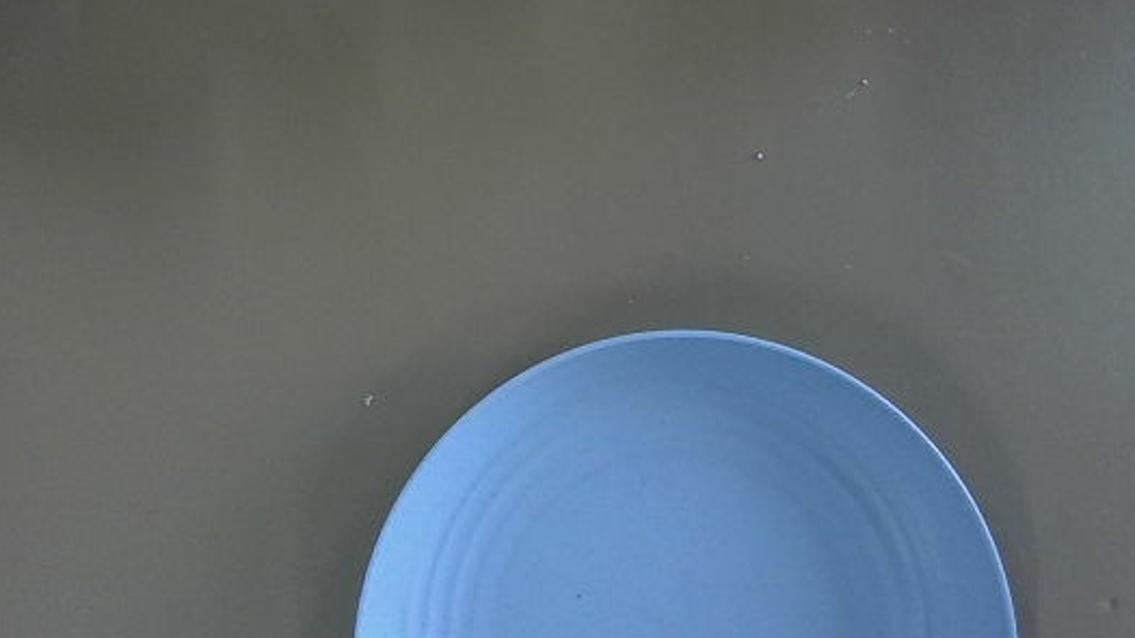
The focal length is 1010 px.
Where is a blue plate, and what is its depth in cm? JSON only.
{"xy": [684, 530], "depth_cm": 37.0}
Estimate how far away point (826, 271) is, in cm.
37.7
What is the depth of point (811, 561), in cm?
36.9
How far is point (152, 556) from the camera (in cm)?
36.6
